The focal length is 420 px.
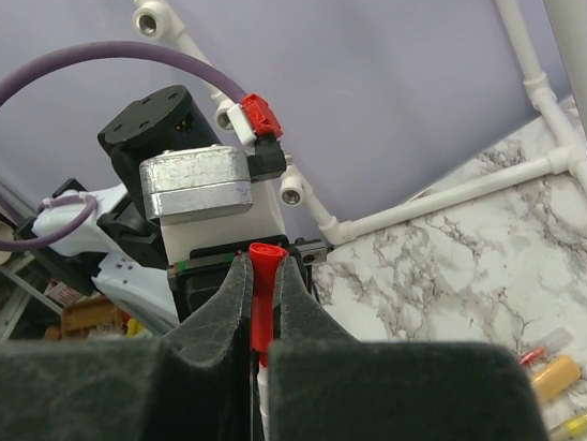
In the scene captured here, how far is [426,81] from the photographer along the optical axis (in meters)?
0.659

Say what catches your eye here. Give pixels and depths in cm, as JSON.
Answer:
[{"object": "red pen cap", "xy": [265, 255], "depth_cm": 14.0}]

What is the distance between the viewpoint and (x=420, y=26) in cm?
61.6

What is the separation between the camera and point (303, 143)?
0.680 metres

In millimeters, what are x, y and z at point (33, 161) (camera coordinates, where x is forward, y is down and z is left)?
(600, -86, 379)

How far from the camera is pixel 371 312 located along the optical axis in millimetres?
580

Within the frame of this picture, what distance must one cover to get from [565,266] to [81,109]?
64.3 centimetres

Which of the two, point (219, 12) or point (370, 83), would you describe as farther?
point (370, 83)

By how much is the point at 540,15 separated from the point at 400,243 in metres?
0.414

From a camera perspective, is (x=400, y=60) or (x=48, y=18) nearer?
(x=48, y=18)

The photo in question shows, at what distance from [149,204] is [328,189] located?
0.585 m

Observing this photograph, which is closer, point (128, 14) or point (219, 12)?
point (128, 14)

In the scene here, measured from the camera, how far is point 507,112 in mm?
707

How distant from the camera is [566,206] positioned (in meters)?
0.519

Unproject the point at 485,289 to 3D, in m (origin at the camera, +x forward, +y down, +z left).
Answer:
(0.504, 0.082, -0.230)

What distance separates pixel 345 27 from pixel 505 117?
0.322 m

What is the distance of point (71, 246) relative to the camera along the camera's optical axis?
452 mm

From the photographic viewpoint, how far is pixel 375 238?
686 millimetres
